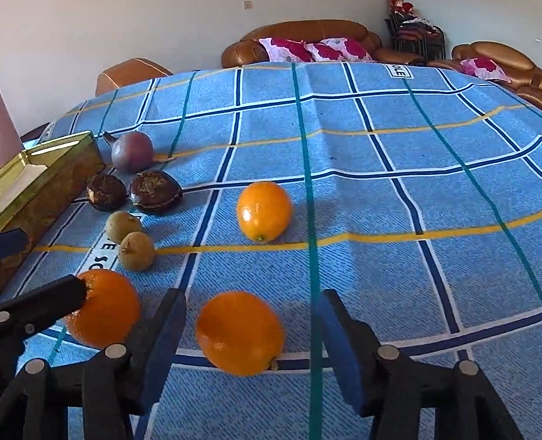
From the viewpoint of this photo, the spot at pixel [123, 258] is 0.169 m away.
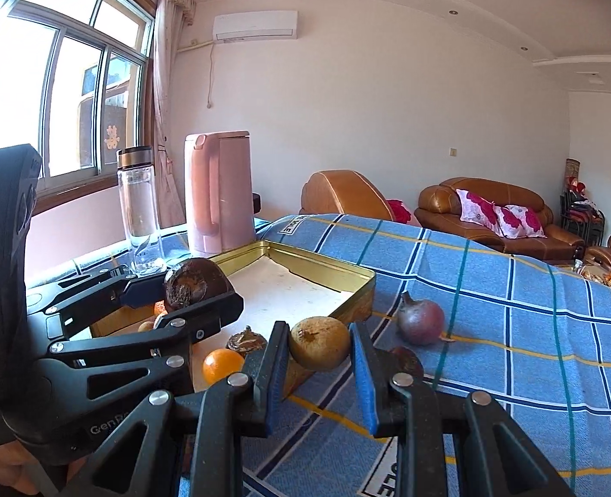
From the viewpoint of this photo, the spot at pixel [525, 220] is 2.020 m away.
